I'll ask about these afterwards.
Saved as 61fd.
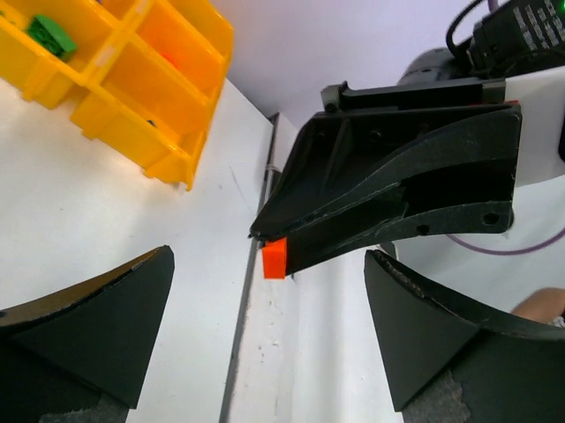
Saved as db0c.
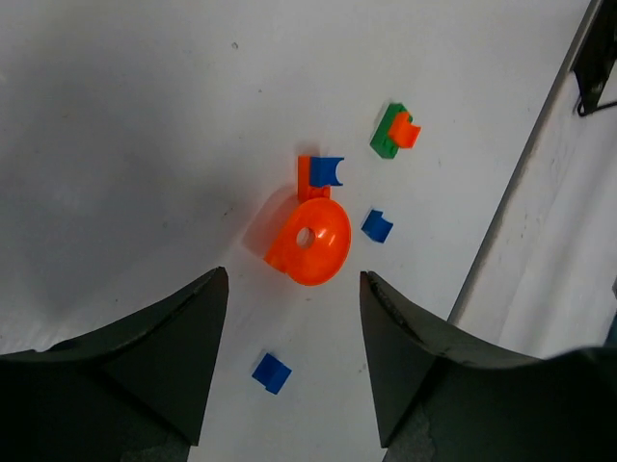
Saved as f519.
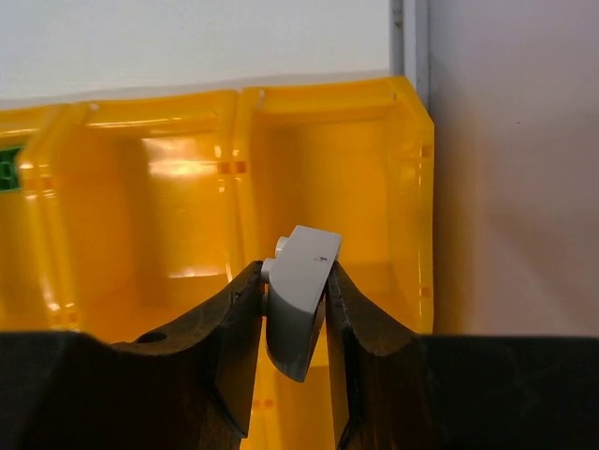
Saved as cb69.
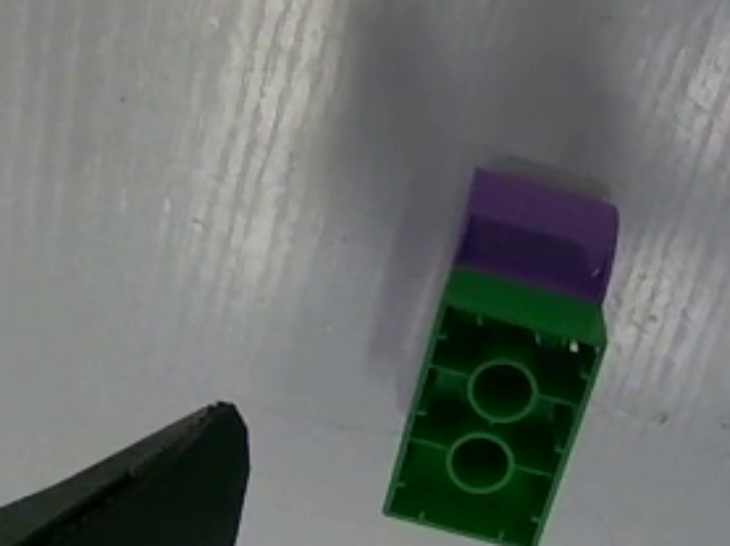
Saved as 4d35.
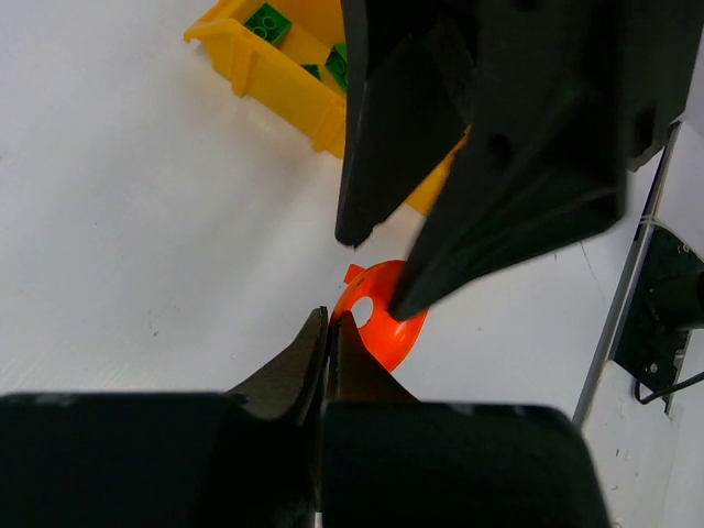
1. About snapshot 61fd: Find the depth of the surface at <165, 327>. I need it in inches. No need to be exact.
17 inches
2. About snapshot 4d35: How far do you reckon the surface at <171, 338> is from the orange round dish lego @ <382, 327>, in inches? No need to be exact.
9 inches
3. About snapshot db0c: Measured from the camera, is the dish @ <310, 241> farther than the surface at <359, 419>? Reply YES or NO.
NO
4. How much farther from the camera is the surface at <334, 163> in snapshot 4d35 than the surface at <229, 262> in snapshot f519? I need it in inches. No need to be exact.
7 inches
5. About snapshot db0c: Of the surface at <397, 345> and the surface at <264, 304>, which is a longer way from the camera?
the surface at <264, 304>
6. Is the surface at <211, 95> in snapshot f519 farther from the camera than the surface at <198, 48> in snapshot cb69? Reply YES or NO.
YES
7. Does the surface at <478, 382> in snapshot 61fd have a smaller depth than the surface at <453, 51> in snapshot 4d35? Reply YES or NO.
YES
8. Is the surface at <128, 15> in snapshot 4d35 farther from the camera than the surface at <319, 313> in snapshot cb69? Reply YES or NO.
YES
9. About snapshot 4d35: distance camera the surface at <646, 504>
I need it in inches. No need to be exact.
18 inches
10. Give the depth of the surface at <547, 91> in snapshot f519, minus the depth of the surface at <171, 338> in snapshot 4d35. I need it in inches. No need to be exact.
-7 inches
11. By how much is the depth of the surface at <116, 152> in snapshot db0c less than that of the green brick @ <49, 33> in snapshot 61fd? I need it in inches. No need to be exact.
10 inches
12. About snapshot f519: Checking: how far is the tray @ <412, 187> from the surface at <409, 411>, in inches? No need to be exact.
8 inches
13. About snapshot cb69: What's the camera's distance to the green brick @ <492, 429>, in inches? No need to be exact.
8 inches
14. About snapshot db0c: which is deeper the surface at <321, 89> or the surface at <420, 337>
the surface at <321, 89>
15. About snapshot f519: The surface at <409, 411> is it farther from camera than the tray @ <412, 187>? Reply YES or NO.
NO
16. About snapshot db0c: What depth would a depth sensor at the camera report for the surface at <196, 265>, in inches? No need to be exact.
7 inches
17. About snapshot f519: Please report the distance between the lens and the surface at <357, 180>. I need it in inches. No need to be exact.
12 inches
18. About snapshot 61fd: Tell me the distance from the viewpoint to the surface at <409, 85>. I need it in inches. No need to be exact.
7 inches
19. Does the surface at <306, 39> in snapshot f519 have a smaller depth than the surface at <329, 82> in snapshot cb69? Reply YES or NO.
NO
